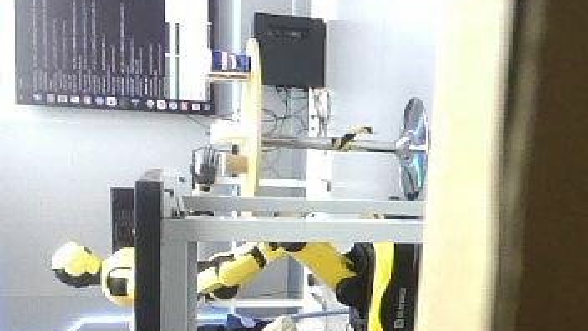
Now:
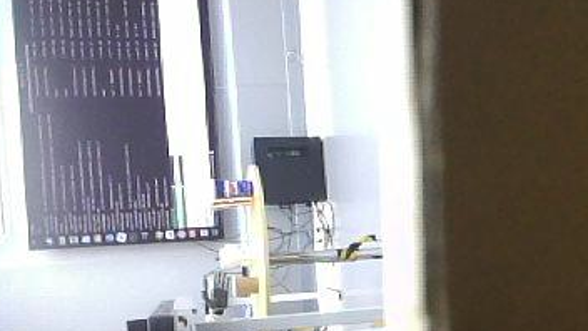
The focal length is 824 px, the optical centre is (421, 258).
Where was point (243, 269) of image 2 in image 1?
[233, 148]
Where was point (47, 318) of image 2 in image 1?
[31, 176]
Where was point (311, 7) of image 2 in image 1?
out of view
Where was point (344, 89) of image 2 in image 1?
out of view
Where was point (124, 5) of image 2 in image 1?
out of view
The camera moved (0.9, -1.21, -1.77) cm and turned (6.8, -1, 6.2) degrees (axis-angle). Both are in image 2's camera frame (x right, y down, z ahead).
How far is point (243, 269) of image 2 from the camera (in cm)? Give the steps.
Same point in image 1: (233, 148)
Lens distortion: small
With the camera's turn undone = (233, 148) rotated by (-6.8, 1, -6.2) degrees = (244, 266)
Parallax in y = 266 − 269 = -3 px, too small to triangulate
Estimated depth ≈ 407.8 cm
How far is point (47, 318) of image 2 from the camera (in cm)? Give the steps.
Same point in image 1: (31, 176)
Lens distortion: small
With the camera's turn undone = (31, 176) rotated by (-6.8, 1, -6.2) degrees = (48, 316)
Parallax in y = 316 − 318 = -2 px, too small to triangulate
Estimated depth ≈ 430.2 cm
